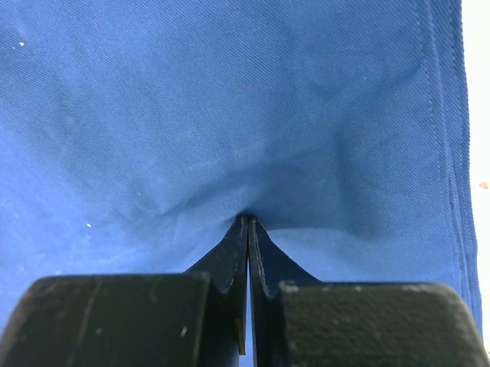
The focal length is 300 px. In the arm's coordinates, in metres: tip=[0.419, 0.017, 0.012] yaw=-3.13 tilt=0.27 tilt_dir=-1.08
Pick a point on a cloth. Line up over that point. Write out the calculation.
Cloth: at (158, 120)
Spot straight below the gripper: (248, 224)
Offset right in the image ≈ -0.032 m
Offset up in the image ≈ 0.056 m
Image right, in the arm's axes = (cos(yaw), sin(yaw)) = (cos(-3.13), sin(-3.13)) = (-1.000, -0.012)
Image up, in the arm's axes = (-sin(yaw), cos(yaw)) = (0.012, -1.000)
Move = offset right × image right + offset up × image up = -0.032 × (-1.000, -0.012) + 0.056 × (0.012, -1.000) = (0.033, -0.056) m
Goal = tip + move = (0.419, 0.017) + (0.033, -0.056) = (0.452, -0.039) m
Length of the move = √(0.033² + (-0.056)²) = 0.065 m
Lined up before moving (within 0.02 m)? 0.065 ≥ 0.02, so no
